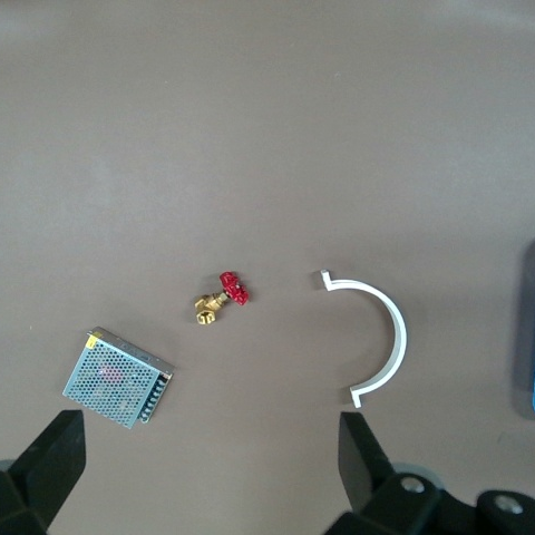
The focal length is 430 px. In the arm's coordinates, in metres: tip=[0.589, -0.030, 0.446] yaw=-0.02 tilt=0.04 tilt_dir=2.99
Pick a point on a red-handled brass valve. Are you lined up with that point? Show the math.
Red-handled brass valve: at (208, 305)
Going straight down, the gripper lands at: (244, 293)
Error right in the image ≈ -0.050 m
Error up in the image ≈ -0.018 m
Image right, in the arm's axes = (cos(yaw), sin(yaw)) = (cos(-0.02), sin(-0.02)) = (1.000, -0.020)
Image up, in the arm's axes = (-sin(yaw), cos(yaw)) = (0.020, 1.000)
Move = error right * image right + error up * image up = -0.050 * (1.000, -0.020) + (-0.018) * (0.020, 1.000) = (-0.050, -0.017) m
Target = tip + move = (0.589, -0.030) + (-0.050, -0.017) = (0.539, -0.047) m
Distance to move = sqrt((-0.050)^2 + (-0.017)^2) = 0.053 m
Lined up (within 0.02 m)? 0.053 >= 0.02, so no
